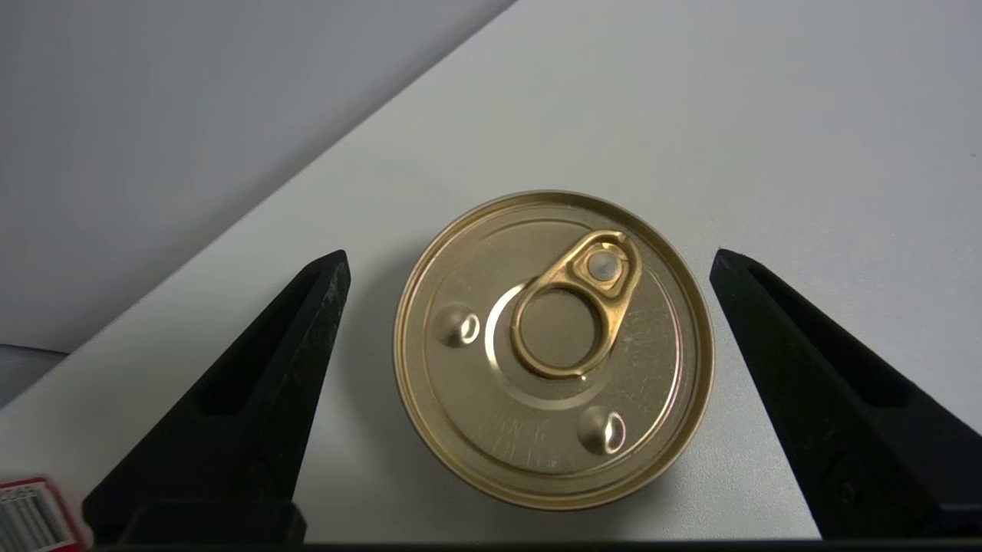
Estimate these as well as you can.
Q1. is the small round tin can @ (554, 349) over 1 inch wide
A1. yes

Q2. Do you know how wide the gold pull-tab lid @ (594, 271) is? [inches] Reply in plain English.
A2. Around 0.9 inches, I'd say.

Q3. Can you tell how far the gold pull-tab lid @ (594, 271) is from the camera? [inches] Reply in plain English.
A3. 4.5 inches or so.

Q4. the depth at the small round tin can @ (554, 349)? [inches] Reply in plain English.
A4. Depth: 4.4 inches.

Q5. Actual length of the gold pull-tab lid @ (594, 271), please. [inches] Reply in plain English.
A5. About 1.4 inches, I think.

